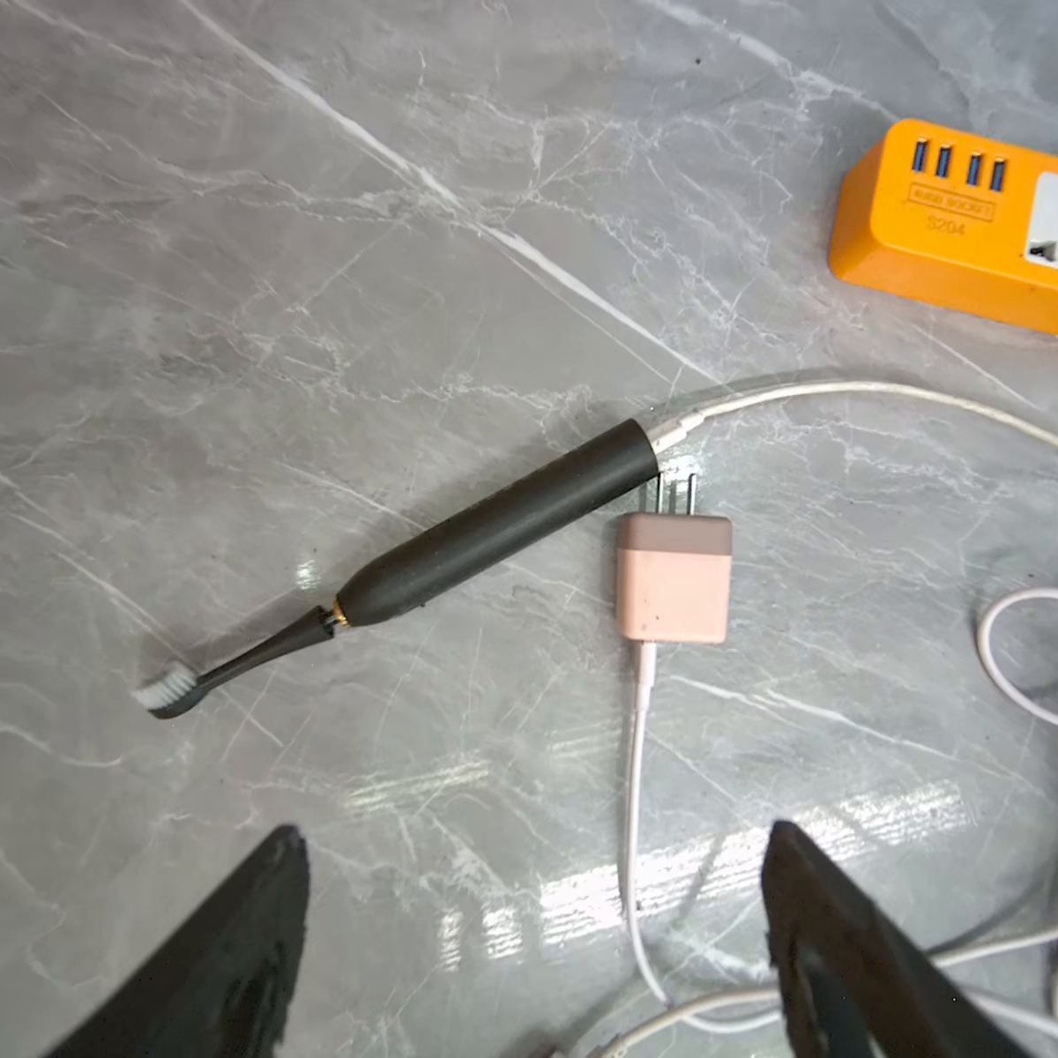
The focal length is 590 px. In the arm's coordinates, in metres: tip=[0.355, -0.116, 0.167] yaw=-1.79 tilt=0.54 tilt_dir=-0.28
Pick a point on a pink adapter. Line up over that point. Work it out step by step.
Pink adapter: at (674, 577)
Going straight down, the gripper lands at: (529, 675)
Error right in the picture ≈ 0.054 m
Error up in the picture ≈ 0.039 m
Picture right, in the arm's axes = (cos(yaw), sin(yaw)) = (cos(-1.79), sin(-1.79)) = (-0.217, -0.976)
Picture up, in the arm's axes = (-sin(yaw), cos(yaw)) = (0.976, -0.217)
Move = error right × picture right + error up × picture up = 0.054 × (-0.217, -0.976) + 0.039 × (0.976, -0.217) = (0.026, -0.061) m
Target = tip + move = (0.355, -0.116) + (0.026, -0.061) = (0.381, -0.177) m
Distance to move = √(0.026² + (-0.061)²) = 0.066 m
Lined up before moving (within 0.02 m)? 0.066 ≥ 0.02, so no
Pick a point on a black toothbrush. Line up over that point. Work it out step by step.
Black toothbrush: at (499, 540)
Going straight down, the gripper lands at: (529, 675)
Error right in the picture ≈ -0.012 m
Error up in the picture ≈ 0.053 m
Picture right, in the arm's axes = (cos(yaw), sin(yaw)) = (cos(-1.79), sin(-1.79)) = (-0.217, -0.976)
Picture up, in the arm's axes = (-sin(yaw), cos(yaw)) = (0.976, -0.217)
Move = error right × picture right + error up × picture up = -0.012 × (-0.217, -0.976) + 0.053 × (0.976, -0.217) = (0.054, 0.000) m
Target = tip + move = (0.355, -0.116) + (0.054, 0.000) = (0.409, -0.116) m
Distance to move = √(0.054² + 0.000²) = 0.054 m
Lined up before moving (within 0.02 m)? 0.054 ≥ 0.02, so no
